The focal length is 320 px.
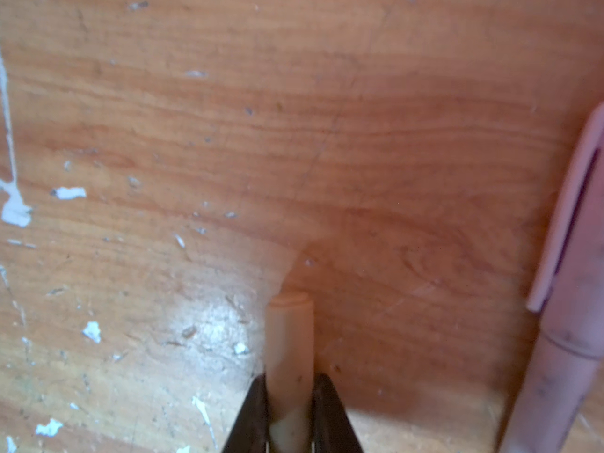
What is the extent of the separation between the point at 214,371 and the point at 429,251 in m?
0.074

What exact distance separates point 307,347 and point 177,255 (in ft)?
0.150

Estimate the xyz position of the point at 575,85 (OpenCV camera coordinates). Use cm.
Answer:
(6.4, -3.1, 7.4)

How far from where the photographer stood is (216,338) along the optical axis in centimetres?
9.9

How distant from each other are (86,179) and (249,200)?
50 mm

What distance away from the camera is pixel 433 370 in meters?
0.095

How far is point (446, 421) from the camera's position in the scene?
98 mm

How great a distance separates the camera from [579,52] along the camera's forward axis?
73 millimetres

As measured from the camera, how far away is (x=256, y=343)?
9.8cm

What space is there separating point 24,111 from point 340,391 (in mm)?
123

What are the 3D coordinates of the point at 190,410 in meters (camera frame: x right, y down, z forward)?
(-0.038, 0.057, 0.107)

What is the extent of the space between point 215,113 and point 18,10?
62 mm

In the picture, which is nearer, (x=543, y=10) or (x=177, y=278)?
(x=543, y=10)

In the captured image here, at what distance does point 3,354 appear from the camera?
0.109 metres

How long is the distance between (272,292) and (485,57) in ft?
0.259

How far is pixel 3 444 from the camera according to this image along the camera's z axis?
0.391ft

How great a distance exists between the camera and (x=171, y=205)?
0.298ft

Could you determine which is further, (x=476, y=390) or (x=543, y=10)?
(x=476, y=390)

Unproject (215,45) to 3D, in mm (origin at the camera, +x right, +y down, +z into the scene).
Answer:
(-23, -44, 79)

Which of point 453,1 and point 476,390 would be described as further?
point 476,390

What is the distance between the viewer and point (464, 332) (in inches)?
3.58
